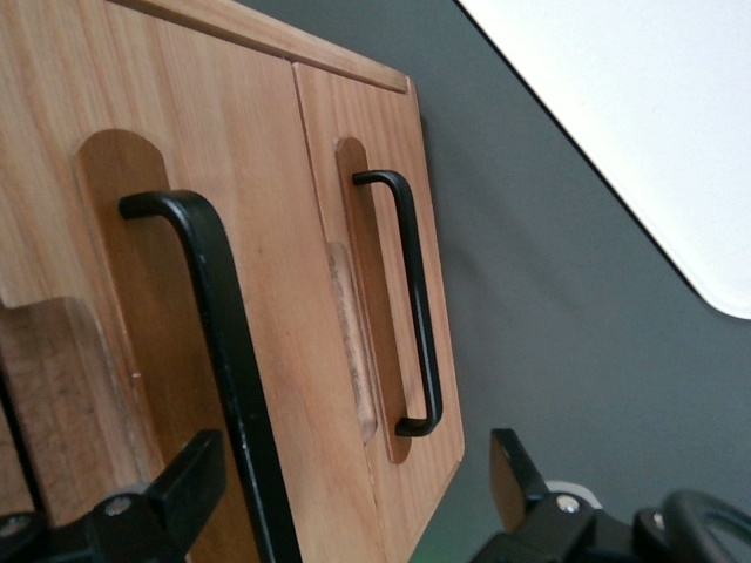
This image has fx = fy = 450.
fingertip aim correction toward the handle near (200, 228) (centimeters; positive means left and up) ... 4.3, 7.1
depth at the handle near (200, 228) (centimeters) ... 13.0
